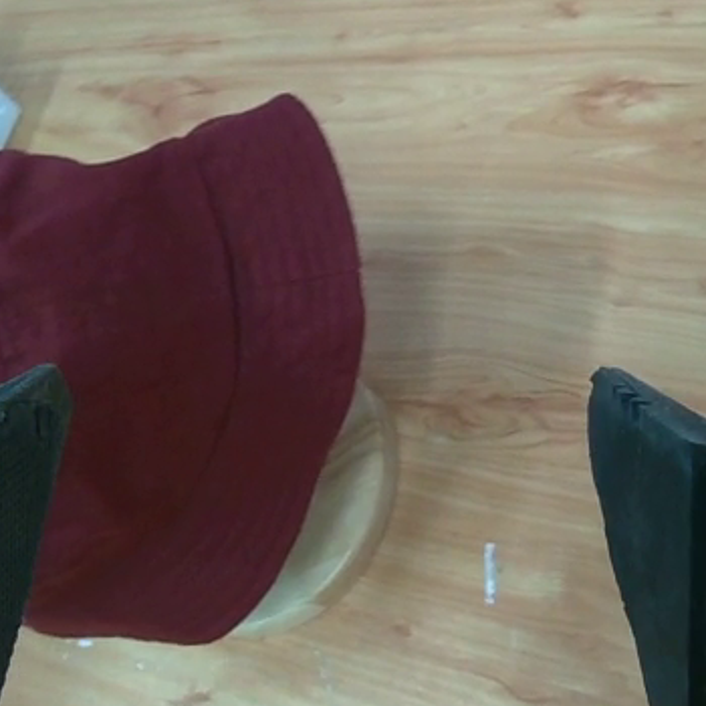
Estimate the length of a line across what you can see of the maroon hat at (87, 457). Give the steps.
True span ≈ 18.1 cm
Edge pixels: (28, 155), (123, 635)
Apparent span = √((123 - 28)² + (635 - 155)²) = 489 px
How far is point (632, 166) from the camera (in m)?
0.448
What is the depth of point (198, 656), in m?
0.423
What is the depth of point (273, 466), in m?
0.321
